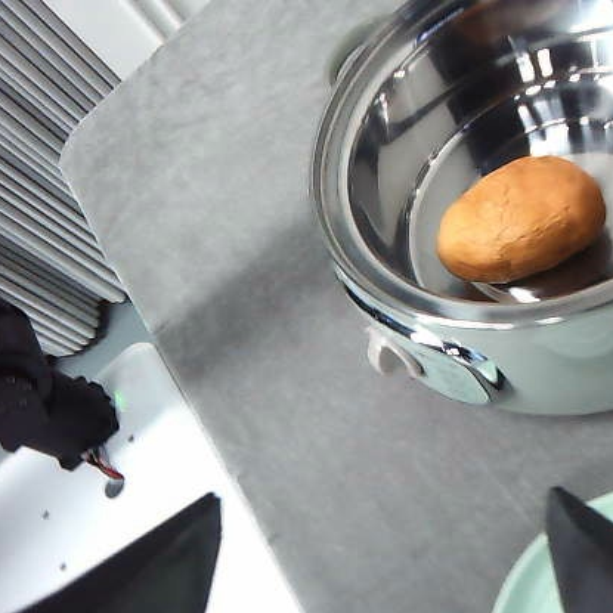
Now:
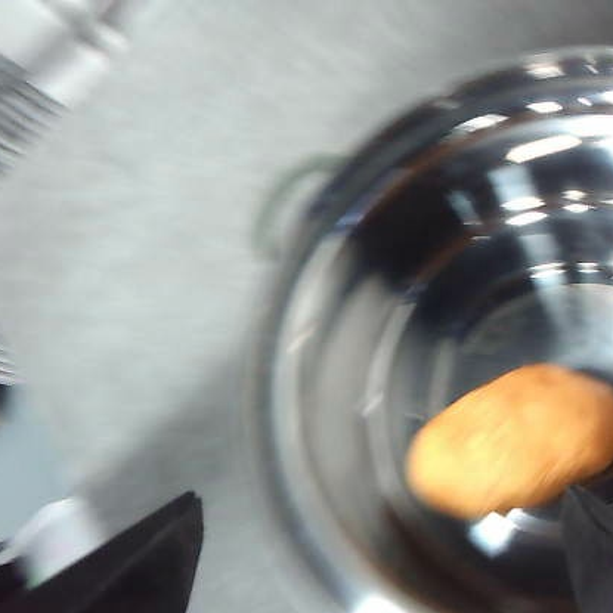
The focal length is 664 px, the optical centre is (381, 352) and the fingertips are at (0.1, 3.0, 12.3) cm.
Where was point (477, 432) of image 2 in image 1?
[491, 197]
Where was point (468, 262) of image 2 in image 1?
[498, 119]
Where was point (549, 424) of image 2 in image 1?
[544, 187]
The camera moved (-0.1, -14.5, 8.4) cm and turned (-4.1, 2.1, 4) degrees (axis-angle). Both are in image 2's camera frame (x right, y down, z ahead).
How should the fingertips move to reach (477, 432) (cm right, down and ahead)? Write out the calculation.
In image 1: (491, 197)
Lens distortion: small
Corrected for the turn = (491, 197) rotated by (4.1, -2.1, -4) degrees = (455, 140)
Disparity in y = 140 - 432 = -292 px
Pixels from centre = 140 - 352 = -212 px
Depth = (focal length * move down - pixels from centre * move ahead) / disparity = (664 * (-14.5) - (-212) * 8.4) / (-292) = (-9628 - (-1780.8)) / (-292) = -7847.2 / (-292) = 26.9 cm
Right of the camera = (x - centre x) * depth / focal length = (477 - 381) * 26.9 / 664 = 3.9 cm
Down from the camera = (y - centre y) * depth / focal length = (432 - 352) * 26.9 / 664 = 3.2 cm
From the fingertips = (right, down, depth) - fingertips = (3.9, 3.2, 26.9) - (0.1, 3.0, 12.3) = (3.8, 0.2, 14.6) cm
Would the fingertips close on that exact spot? no
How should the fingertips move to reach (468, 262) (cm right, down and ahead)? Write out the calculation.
In image 1: (498, 119)
Lens distortion: small
Corrected for the turn = (498, 119) rotated by (4.1, -2.1, -4) degrees = (457, 59)
Disparity in y = 59 - 262 = -203 px
Pixels from centre = 59 - 352 = -293 px
Depth = (focal length * move down - pixels from centre * move ahead) / disparity = (664 * (-14.5) - (-293) * 8.4) / (-203) = (-9628 - (-2461.2)) / (-203) = -7166.8 / (-203) = 35.3 cm
Right of the camera = (x - centre x) * depth / focal length = (468 - 381) * 35.3 / 664 = 4.6 cm
Down from the camera = (y - centre y) * depth / focal length = (262 - 352) * 35.3 / 664 = -4.8 cm
From the fingertips = (right, down, depth) - fingertips = (4.6, -4.8, 35.3) - (0.1, 3.0, 12.3) = (4.5, -7.8, 23.0) cm
Would the fingertips close on that exact spot? no
